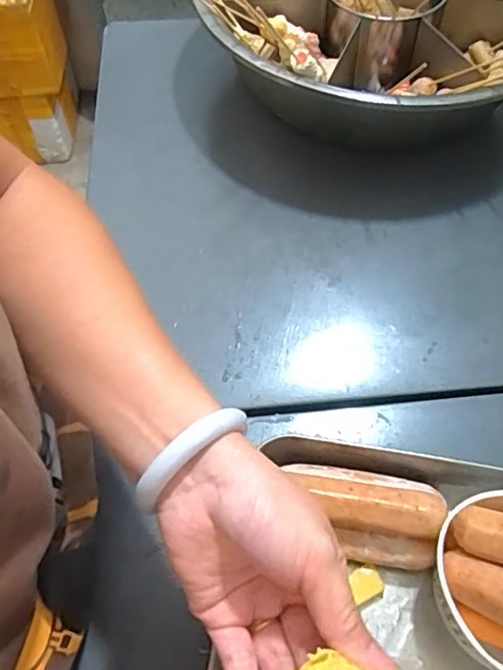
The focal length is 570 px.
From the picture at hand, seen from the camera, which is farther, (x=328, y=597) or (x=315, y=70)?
(x=315, y=70)

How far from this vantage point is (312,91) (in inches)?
18.86

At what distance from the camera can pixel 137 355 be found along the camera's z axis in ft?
1.01

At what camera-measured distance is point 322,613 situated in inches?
10.77

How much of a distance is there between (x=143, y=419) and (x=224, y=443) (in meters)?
0.04

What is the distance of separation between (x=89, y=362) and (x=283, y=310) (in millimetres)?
240

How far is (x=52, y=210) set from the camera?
32.5cm

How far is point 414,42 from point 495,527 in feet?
1.57

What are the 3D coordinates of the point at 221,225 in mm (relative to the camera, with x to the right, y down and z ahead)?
(-30, -112, 564)

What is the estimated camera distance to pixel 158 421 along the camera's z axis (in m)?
0.30

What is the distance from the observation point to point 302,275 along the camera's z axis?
0.53 meters

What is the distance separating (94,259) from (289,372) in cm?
22.1

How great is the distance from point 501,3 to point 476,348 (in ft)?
1.26

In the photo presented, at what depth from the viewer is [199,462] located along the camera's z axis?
28.9 cm

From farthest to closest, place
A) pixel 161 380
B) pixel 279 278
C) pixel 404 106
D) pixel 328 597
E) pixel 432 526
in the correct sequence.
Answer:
pixel 279 278 > pixel 404 106 > pixel 432 526 > pixel 161 380 > pixel 328 597

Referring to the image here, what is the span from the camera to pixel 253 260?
0.54m

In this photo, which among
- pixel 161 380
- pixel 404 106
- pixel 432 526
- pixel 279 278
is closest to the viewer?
pixel 161 380

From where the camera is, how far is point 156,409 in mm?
299

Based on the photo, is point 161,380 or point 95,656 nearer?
point 161,380

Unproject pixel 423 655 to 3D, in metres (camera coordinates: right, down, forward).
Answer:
(0.112, 0.204, 0.403)

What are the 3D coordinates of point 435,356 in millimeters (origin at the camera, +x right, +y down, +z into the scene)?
(159, 16, 495)

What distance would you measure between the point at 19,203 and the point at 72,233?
33 mm

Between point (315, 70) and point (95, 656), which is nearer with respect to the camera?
point (95, 656)
